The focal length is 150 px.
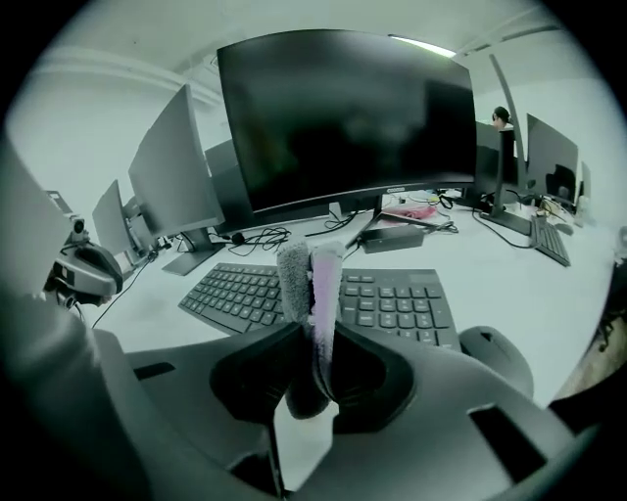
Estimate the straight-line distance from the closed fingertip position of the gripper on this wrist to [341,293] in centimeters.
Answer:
8.5

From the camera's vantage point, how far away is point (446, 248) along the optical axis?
0.814 ft

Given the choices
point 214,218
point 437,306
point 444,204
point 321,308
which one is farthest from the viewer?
point 444,204

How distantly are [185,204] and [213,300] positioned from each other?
0.870 feet

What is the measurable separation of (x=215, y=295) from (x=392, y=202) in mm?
674

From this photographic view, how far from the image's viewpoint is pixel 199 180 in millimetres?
247

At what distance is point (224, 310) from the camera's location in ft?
0.62

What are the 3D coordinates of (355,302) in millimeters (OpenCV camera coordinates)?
(47, 63, 165)

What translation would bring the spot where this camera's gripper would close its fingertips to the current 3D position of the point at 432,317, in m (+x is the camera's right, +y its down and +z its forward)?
(0.131, 0.019, 0.018)

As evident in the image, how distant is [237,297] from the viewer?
0.21 meters

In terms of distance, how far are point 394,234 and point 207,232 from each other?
0.54 meters

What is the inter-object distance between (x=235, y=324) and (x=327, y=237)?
0.945ft

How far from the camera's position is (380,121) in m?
0.22

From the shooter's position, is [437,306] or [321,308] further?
[437,306]

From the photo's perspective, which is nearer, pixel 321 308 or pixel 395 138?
pixel 321 308

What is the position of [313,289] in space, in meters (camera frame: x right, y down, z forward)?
(-0.001, 0.024, 0.087)

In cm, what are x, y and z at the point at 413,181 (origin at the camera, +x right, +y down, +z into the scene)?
(22.7, -15.6, 28.6)

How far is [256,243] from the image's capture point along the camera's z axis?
0.43 metres

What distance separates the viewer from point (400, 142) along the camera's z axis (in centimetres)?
24.2

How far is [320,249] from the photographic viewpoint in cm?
8.4

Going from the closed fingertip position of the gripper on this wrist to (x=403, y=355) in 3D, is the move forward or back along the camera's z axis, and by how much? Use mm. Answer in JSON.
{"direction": "back", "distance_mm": 59}

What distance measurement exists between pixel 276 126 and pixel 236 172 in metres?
0.34

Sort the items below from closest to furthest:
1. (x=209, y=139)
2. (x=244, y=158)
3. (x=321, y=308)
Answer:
1. (x=321, y=308)
2. (x=244, y=158)
3. (x=209, y=139)

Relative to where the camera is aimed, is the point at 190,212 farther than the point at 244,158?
Yes

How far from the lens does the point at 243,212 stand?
1.780 feet

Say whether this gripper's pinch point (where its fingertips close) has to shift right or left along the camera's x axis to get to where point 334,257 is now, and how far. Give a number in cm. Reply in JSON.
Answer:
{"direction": "right", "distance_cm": 1.7}

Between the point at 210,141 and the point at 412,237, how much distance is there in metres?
3.65
